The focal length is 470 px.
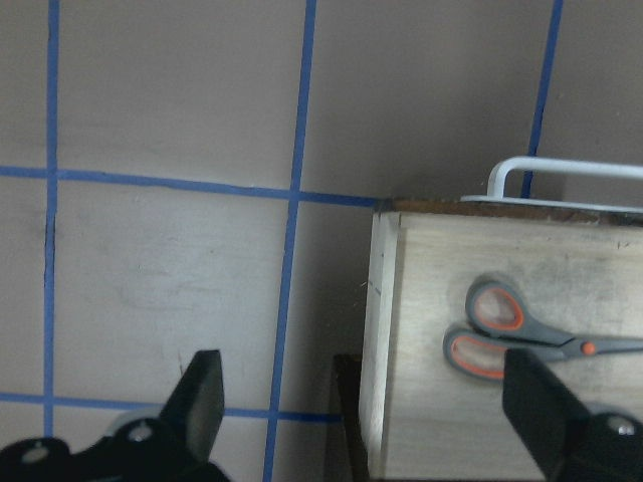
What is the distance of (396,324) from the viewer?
14.52 inches

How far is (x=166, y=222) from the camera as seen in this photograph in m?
0.464

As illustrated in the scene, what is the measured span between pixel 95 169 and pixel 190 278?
138 millimetres

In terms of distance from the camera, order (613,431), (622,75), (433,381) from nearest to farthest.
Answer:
1. (613,431)
2. (433,381)
3. (622,75)

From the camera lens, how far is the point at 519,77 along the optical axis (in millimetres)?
468

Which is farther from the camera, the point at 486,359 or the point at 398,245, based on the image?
the point at 486,359

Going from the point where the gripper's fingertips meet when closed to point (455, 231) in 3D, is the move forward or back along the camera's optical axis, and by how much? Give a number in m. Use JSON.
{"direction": "forward", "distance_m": 0.198}

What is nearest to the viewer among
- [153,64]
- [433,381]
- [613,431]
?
[613,431]

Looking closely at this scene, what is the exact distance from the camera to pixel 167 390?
1.604 ft

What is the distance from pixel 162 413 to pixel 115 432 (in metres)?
0.013

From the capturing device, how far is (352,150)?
467 millimetres

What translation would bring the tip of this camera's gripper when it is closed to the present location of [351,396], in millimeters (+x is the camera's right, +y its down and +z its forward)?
(8, 104, 270)

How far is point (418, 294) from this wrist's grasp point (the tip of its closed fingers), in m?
0.220

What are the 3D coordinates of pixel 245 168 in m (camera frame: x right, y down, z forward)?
(-0.083, -0.070, 0.462)

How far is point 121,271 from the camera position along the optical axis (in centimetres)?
46.8

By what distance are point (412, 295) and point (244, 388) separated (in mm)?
228

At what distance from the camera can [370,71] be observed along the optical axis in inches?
18.00

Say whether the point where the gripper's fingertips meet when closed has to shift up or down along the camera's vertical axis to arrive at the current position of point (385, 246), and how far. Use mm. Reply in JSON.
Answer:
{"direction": "up", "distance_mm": 33}

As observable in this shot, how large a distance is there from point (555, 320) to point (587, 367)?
0.049 meters

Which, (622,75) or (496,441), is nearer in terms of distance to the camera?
(496,441)

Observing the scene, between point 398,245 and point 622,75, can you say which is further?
point 622,75

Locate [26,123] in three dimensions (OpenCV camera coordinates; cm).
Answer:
(-28.6, -11.0, 44.1)

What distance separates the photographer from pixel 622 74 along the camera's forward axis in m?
0.475

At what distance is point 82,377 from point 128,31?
0.344 m

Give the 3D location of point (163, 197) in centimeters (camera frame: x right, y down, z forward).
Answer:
(-16.3, -4.1, 46.0)

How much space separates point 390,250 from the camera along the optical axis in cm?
35.9

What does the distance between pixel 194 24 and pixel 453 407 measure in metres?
0.411
